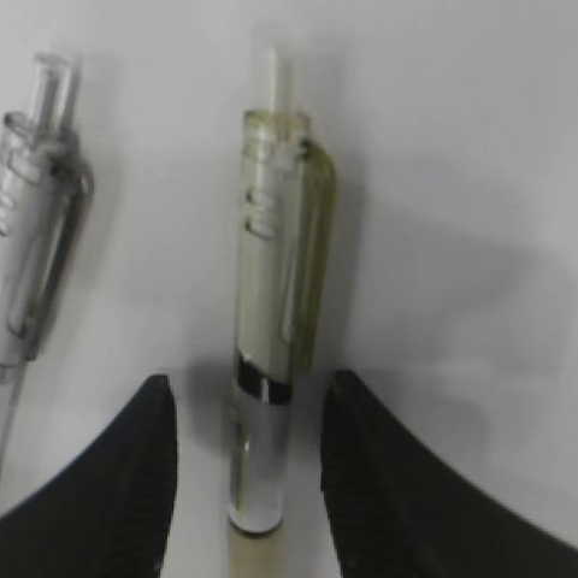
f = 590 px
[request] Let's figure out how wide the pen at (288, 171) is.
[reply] about 0.6 inches
